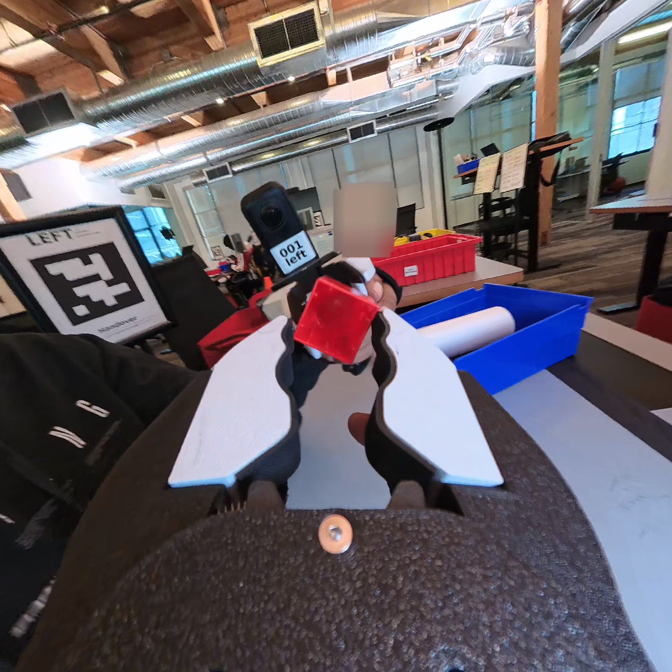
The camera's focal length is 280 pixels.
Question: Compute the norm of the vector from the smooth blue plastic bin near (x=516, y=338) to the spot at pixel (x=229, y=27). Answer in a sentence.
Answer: The straight-line distance between the smooth blue plastic bin near (x=516, y=338) and the spot at pixel (x=229, y=27) is 4.76 meters.

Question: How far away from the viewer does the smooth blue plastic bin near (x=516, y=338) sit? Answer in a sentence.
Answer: From where the picture was taken, the smooth blue plastic bin near (x=516, y=338) is about 0.41 meters away.

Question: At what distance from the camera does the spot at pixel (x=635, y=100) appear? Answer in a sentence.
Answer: In this image, the depth of the spot at pixel (x=635, y=100) is roughly 4.08 meters.

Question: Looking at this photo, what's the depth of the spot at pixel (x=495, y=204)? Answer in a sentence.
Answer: The spot at pixel (x=495, y=204) is at a depth of 3.54 meters.

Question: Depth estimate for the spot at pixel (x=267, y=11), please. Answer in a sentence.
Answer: Relative to the camera, the spot at pixel (x=267, y=11) sits at a depth of 3.20 meters.

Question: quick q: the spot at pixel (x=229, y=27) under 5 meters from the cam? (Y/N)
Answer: Y

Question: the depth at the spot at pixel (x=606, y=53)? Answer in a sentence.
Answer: The camera sees the spot at pixel (x=606, y=53) at a depth of 3.89 meters.

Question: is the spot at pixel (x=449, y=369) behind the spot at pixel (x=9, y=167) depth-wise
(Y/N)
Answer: N

